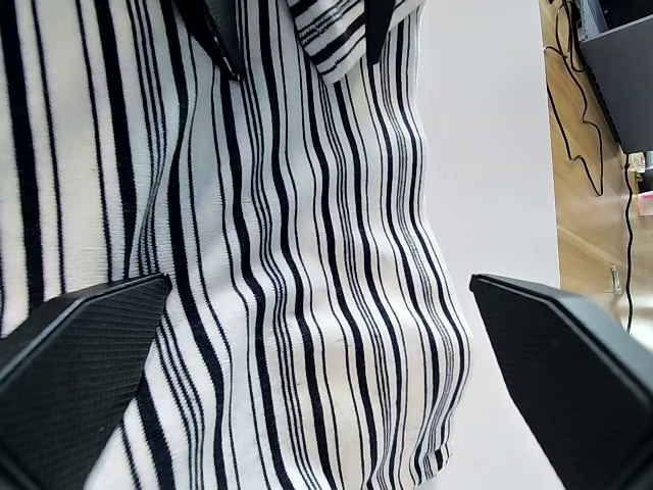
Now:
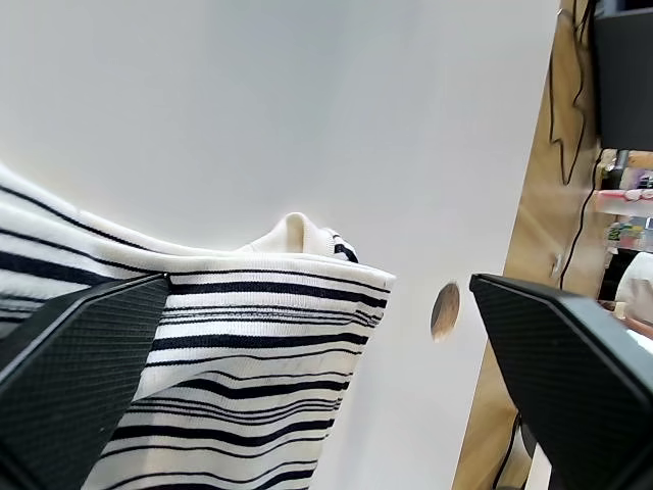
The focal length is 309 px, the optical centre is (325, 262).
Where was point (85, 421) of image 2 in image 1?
on the gripper
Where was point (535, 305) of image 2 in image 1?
on the gripper
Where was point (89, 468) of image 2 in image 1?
on the gripper
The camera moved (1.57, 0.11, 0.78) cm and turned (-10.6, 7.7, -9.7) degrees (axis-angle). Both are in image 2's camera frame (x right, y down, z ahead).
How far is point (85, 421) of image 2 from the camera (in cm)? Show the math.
Match in image 1: it moves with the camera, so can't triangulate
Estimated depth ~ 6.3 cm
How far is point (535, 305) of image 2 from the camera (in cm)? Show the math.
Match in image 1: it moves with the camera, so can't triangulate
Estimated depth ~ 6.8 cm
